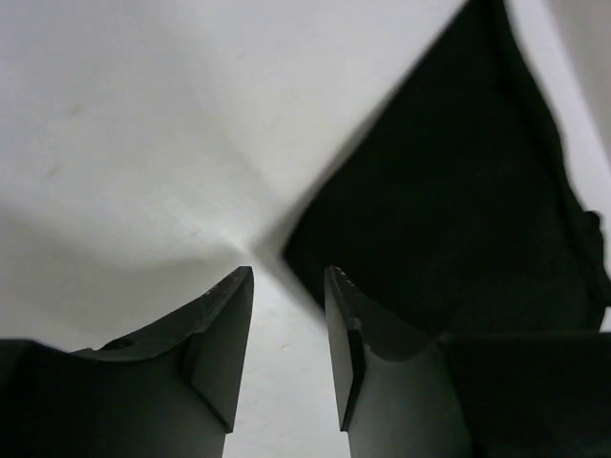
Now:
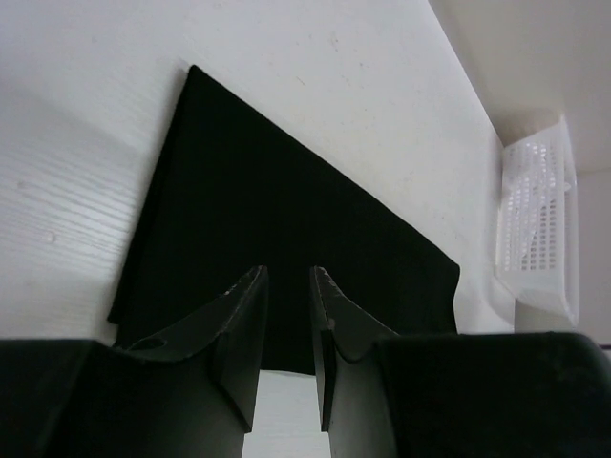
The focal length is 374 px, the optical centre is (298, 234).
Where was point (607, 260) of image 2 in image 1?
out of view
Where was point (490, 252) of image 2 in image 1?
out of view
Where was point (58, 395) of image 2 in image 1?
on the gripper
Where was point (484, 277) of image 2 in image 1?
out of view
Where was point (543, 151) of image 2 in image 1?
out of view
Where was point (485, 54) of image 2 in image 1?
out of view
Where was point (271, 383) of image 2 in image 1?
out of view
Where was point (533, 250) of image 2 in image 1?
out of view
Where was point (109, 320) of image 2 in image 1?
out of view
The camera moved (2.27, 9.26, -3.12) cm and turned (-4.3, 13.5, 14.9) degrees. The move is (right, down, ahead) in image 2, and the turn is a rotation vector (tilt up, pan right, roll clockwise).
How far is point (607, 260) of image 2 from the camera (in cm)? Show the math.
Match in image 1: out of view, so can't triangulate
Depth by eye ≈ 73.8 cm
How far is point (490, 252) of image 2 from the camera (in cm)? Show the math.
Match in image 1: out of view, so can't triangulate
Depth by eye ≈ 64.5 cm
